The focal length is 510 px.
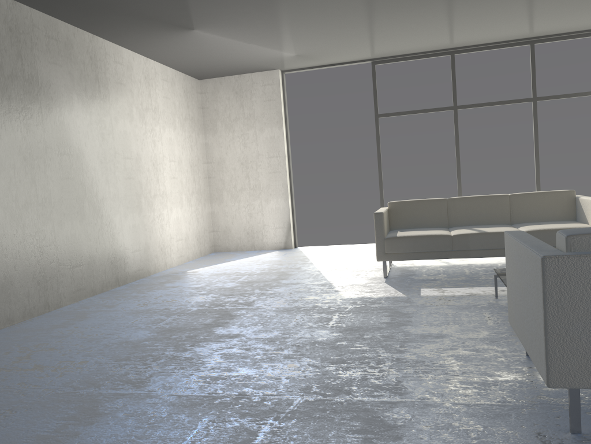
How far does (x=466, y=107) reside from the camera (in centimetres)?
668

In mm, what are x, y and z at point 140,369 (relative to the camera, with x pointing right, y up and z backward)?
(-799, -758, -2640)

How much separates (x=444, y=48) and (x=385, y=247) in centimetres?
338

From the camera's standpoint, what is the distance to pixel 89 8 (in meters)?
4.32

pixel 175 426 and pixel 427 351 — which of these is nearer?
pixel 175 426

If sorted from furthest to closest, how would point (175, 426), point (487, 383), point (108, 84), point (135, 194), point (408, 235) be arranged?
point (135, 194) → point (108, 84) → point (408, 235) → point (487, 383) → point (175, 426)

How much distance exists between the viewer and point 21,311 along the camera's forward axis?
3.93 m

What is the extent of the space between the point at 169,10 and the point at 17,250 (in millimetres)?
2387

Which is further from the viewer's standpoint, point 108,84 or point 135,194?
point 135,194

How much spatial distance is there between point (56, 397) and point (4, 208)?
205 cm

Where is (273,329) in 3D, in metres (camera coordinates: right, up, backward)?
(-0.13, -0.67, -3.19)

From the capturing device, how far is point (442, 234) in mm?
4435

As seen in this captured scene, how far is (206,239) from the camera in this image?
7.30 m

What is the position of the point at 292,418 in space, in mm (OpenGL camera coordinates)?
(-10, -747, -1950)

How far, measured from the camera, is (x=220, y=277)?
5.27 meters

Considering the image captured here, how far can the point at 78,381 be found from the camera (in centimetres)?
252

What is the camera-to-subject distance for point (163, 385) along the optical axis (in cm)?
239

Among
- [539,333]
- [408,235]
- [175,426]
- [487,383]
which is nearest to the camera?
[539,333]

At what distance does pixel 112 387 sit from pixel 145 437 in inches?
24.2

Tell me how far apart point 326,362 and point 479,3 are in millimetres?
4033

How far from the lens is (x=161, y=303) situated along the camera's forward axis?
167 inches

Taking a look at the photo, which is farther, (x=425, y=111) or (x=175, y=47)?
(x=425, y=111)

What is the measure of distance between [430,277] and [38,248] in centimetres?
328
